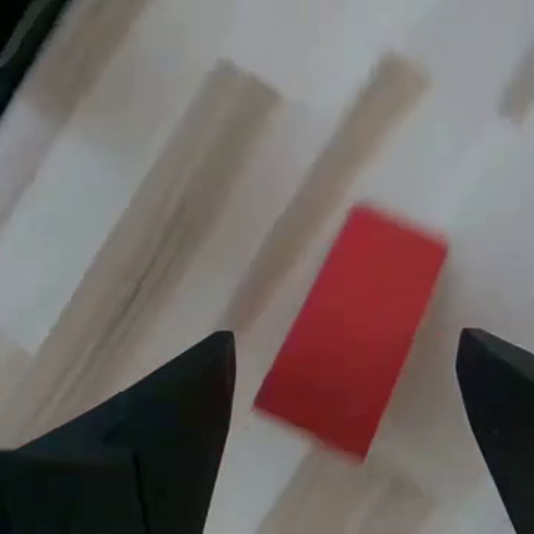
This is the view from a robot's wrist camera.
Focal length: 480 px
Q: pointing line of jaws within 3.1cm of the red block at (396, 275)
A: yes
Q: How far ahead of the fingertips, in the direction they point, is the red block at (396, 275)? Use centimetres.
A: 2.1
